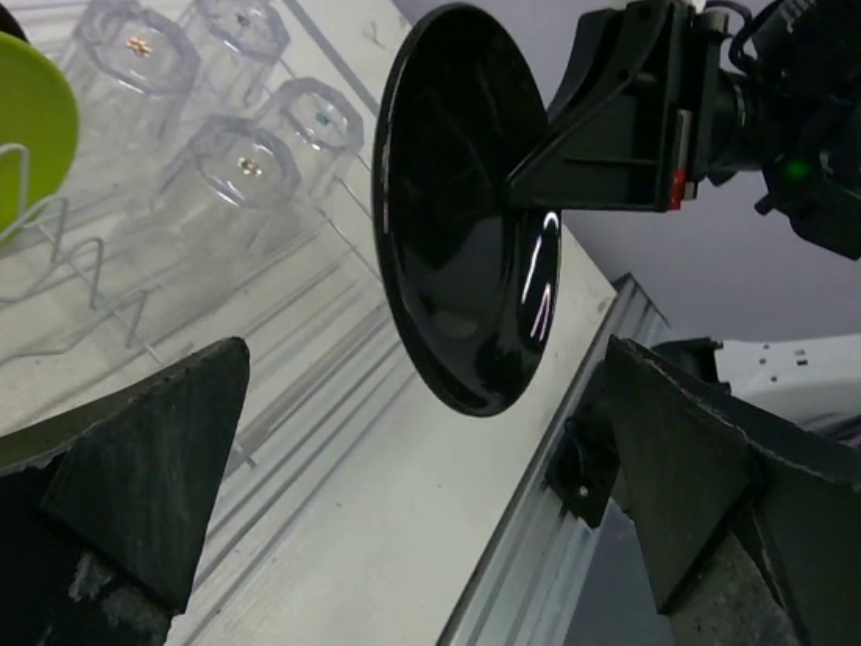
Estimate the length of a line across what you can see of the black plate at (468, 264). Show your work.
Physical size ≈ 14.3 cm
Opposite edges: (454, 5), (478, 415)
Size in the image = √((478 - 454)² + (415 - 5)²) = 411 px
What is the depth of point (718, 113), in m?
0.313
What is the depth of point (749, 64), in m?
0.333
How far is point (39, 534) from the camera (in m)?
0.075
